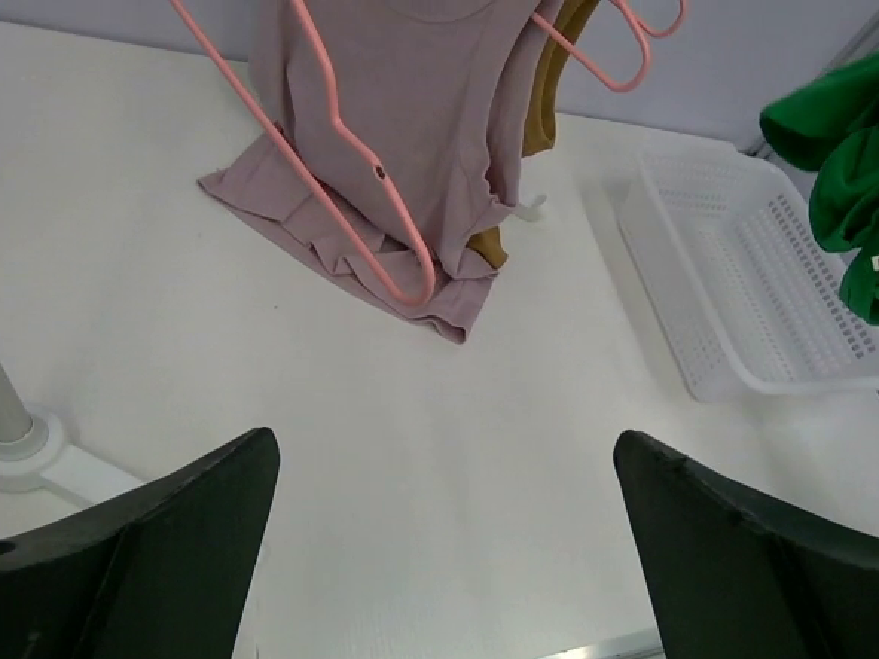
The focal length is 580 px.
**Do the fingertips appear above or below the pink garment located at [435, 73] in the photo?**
below

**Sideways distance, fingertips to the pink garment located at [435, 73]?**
1.9 cm to the left

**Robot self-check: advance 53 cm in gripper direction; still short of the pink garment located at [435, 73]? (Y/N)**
N

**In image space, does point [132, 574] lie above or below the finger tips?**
below

